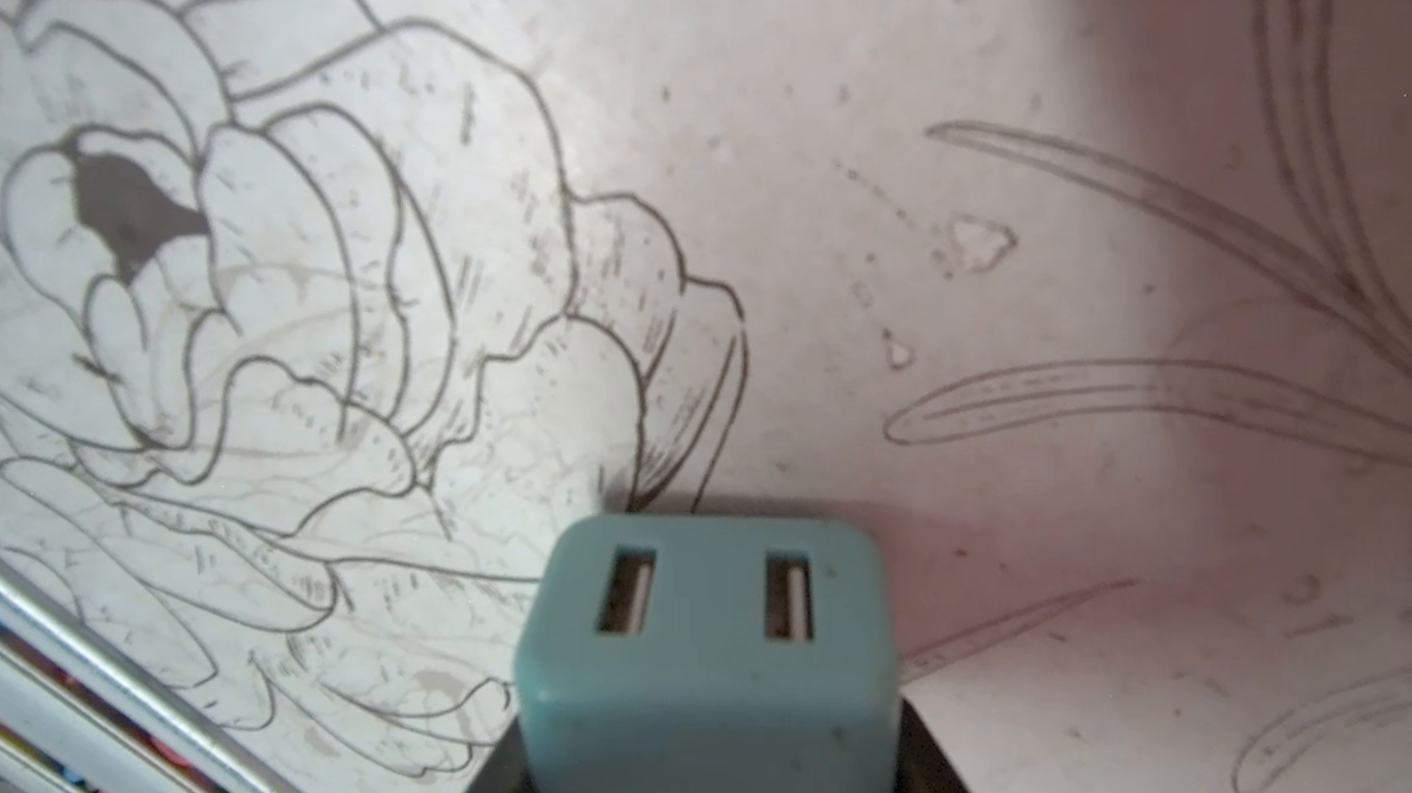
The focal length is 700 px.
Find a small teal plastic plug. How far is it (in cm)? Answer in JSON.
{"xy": [706, 649], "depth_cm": 7.2}
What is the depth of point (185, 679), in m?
0.124
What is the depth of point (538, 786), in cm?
7.6
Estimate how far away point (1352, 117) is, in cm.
6.2
